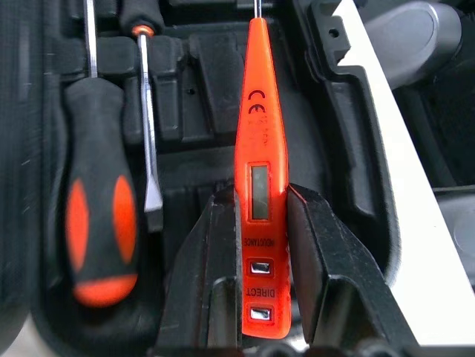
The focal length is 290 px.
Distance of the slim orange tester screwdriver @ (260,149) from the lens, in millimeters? approximately 92 mm
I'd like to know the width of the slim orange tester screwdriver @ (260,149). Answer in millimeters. approximately 17 mm
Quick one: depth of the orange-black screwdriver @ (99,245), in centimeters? approximately 10.2 cm
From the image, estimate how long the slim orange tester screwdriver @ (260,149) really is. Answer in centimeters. approximately 10.8 cm
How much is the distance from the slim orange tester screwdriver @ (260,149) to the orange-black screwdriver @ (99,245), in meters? approximately 0.065 m
